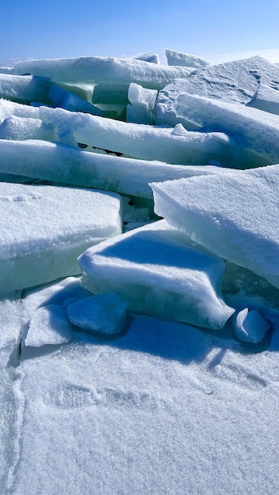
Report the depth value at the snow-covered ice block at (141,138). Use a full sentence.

The range from the camera to the snow-covered ice block at (141,138) is 15.7 feet.

